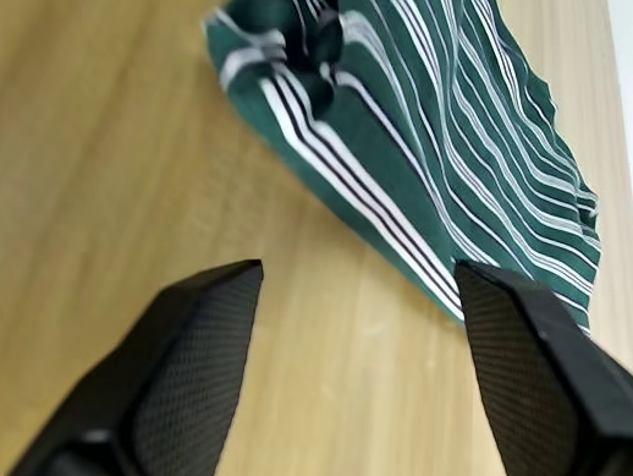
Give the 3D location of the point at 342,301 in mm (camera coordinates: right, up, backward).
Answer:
(12, -28, -163)

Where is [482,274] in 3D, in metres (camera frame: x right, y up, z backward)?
(0.038, -0.008, -0.083)

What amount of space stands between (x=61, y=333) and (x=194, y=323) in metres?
0.057

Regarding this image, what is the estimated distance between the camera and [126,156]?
112mm

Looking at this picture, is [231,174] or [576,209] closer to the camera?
[231,174]

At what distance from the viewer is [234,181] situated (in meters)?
0.133

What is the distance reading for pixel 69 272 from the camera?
100 millimetres

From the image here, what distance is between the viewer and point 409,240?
175mm

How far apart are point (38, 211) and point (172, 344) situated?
66 millimetres

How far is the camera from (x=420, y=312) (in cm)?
19.8

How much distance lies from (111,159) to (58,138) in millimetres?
13

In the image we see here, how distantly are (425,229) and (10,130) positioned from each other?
0.157 m

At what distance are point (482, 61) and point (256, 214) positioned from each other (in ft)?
0.794

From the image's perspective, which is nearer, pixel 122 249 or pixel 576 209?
pixel 122 249

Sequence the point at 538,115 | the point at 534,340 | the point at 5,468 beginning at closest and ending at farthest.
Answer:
the point at 534,340 → the point at 5,468 → the point at 538,115

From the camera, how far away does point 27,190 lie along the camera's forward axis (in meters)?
0.097

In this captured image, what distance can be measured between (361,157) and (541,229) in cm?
24.2

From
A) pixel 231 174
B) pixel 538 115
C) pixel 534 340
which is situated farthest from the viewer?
pixel 538 115

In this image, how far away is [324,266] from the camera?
0.518ft

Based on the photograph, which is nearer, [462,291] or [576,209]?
[462,291]

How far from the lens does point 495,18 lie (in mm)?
310

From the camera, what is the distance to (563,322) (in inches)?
2.50

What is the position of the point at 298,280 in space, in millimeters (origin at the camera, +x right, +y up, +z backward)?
(-7, -17, -149)
